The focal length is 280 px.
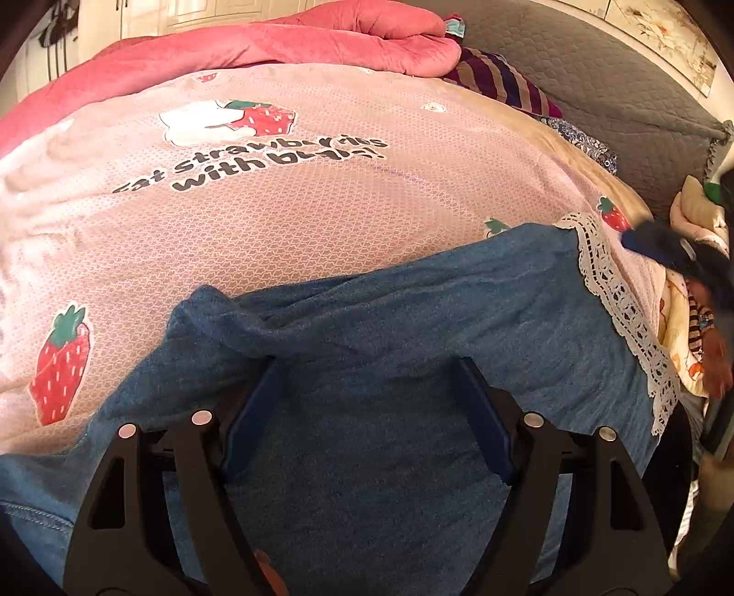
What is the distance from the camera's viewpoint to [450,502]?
0.078m

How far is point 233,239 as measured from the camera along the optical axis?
0.475 feet

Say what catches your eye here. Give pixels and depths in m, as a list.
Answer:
- bedspread [285, 216]: 0.160 m

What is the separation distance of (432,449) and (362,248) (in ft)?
0.354

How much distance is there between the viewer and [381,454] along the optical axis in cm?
8.9

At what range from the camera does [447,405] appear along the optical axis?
10.2cm

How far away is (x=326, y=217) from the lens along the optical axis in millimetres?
167

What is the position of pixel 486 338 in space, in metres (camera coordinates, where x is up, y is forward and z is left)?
(-0.021, 0.118, -0.054)

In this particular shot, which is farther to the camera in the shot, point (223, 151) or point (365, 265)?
point (223, 151)

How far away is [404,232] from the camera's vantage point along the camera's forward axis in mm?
170

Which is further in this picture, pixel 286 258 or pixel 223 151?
pixel 223 151

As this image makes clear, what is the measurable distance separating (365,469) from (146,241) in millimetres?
169

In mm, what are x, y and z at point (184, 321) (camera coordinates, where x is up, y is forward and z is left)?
(-12, 95, 72)

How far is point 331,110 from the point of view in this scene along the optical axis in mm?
277

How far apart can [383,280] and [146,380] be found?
11.0cm

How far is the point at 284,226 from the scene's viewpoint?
0.156 metres

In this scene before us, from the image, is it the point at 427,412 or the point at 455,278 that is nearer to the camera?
the point at 427,412

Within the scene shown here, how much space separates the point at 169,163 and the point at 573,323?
31.7 cm
